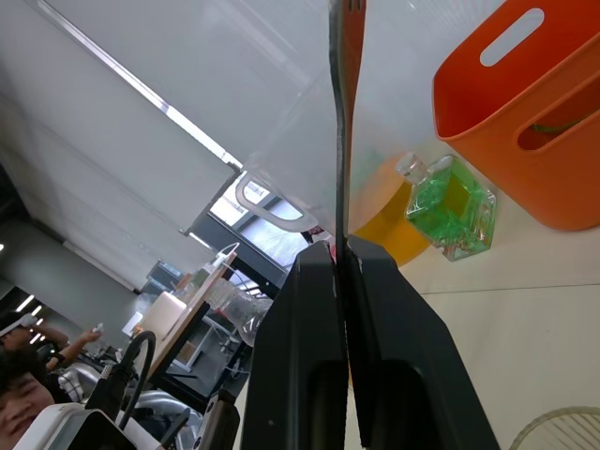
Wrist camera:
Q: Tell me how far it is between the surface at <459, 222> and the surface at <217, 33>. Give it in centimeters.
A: around 86.4 centimeters
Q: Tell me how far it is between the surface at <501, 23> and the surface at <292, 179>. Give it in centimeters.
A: around 31.6 centimeters
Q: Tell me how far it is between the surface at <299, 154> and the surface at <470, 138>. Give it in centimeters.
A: around 24.7 centimeters
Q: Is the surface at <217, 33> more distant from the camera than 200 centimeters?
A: nope
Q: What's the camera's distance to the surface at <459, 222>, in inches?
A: around 16.0 inches
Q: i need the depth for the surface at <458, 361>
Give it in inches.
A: around 2.5 inches
